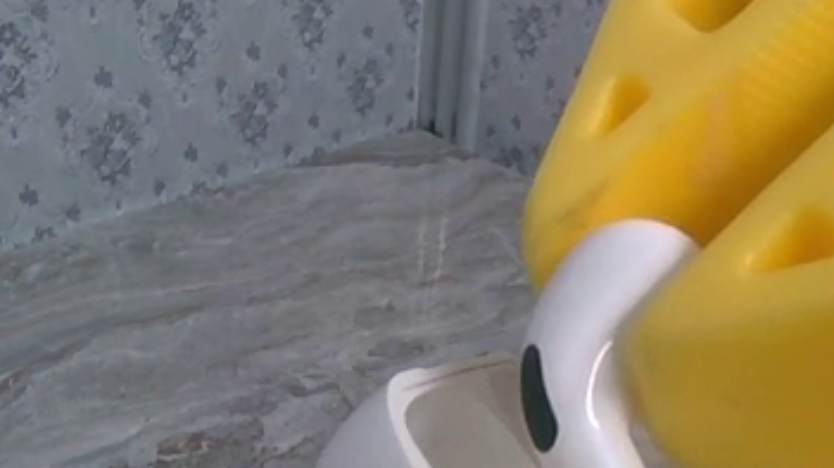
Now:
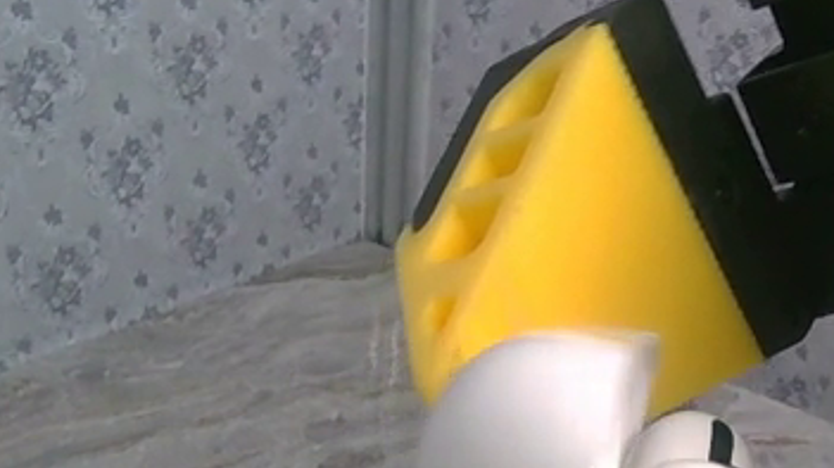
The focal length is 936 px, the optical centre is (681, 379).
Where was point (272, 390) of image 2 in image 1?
[321, 273]
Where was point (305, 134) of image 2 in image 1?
[361, 11]
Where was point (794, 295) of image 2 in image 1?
moved
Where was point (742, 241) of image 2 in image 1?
moved
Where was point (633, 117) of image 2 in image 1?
moved
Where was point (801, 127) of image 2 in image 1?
moved
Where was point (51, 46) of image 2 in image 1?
out of view
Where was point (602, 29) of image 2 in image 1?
out of view
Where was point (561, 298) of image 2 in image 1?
moved
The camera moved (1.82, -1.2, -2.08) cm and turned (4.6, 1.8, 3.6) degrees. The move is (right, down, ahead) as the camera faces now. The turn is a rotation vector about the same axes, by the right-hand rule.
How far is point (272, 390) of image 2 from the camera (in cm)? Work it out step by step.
Match in image 1: (321, 273)
Lens distortion: small
Corrected for the turn = (321, 273) rotated by (-4.6, -1.8, -3.6) degrees = (285, 372)
Parallax in y = 372 - 390 = -18 px
Pixels from centre = 372 - 379 = -7 px
Depth = (focal length * move down - pixels from centre * move ahead) / parallax = (936 * (-1.2) - (-7) * (-2.08)) / (-18) = (-1123.2 - 14.56) / (-18) = -1137.76 / (-18) = 63.2 cm
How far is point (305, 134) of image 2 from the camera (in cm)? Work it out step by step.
Match in image 1: (361, 11)
Lens distortion: small
Corrected for the turn = (361, 11) rotated by (-4.6, -1.8, -3.6) degrees = (317, 113)
Parallax in y = 113 - 134 = -21 px
Pixels from centre = 113 - 379 = -266 px
Depth = (focal length * move down - pixels from centre * move ahead) / parallax = (936 * (-1.2) - (-266) * (-2.08)) / (-21) = (-1123.2 - 553.28) / (-21) = -1676.48 / (-21) = 79.8 cm
